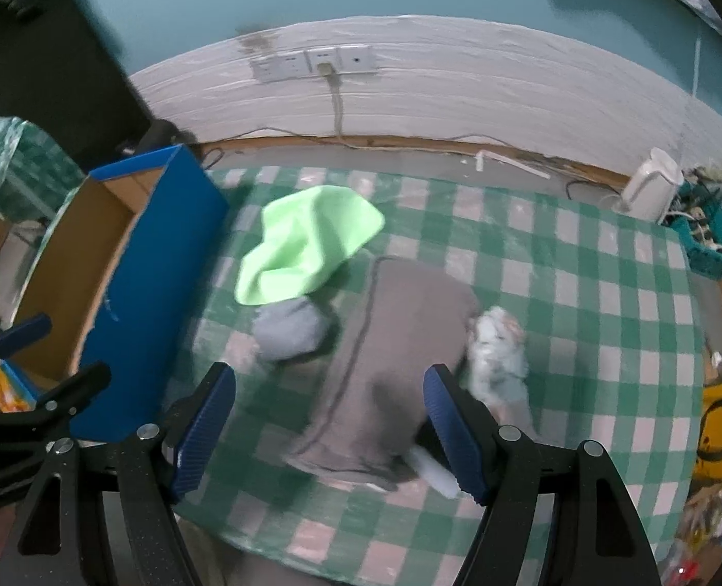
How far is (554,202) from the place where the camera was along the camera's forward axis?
28.8cm

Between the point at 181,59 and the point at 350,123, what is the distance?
1.844 feet

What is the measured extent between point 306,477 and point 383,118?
0.857 m

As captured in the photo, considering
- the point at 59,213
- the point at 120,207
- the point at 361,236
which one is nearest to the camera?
the point at 361,236

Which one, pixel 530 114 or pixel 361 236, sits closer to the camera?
pixel 361 236

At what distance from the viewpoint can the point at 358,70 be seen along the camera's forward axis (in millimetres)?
655

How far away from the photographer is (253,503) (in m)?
0.212

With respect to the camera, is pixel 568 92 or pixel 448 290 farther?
pixel 568 92

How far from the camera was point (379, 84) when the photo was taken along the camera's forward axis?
0.684m

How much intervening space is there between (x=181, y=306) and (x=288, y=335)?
5.40 inches

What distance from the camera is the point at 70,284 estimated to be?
0.306 meters

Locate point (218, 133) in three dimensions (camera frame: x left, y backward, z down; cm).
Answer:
(48.4, -92.4, -56.1)

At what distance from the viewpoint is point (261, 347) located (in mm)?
253

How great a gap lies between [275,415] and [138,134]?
3.685ft

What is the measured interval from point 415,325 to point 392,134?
770mm

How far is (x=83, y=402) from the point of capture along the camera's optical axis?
0.355ft

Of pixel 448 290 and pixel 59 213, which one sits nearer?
pixel 448 290

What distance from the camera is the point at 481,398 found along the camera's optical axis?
219mm

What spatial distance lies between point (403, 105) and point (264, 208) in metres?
0.613

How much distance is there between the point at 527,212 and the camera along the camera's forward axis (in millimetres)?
294

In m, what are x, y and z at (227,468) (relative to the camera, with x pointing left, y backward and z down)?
(0.113, -0.228, 0.155)

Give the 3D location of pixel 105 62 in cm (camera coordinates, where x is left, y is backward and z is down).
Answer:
(79.2, -55.0, -74.6)

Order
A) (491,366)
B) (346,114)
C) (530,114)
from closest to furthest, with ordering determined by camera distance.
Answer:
(491,366), (530,114), (346,114)
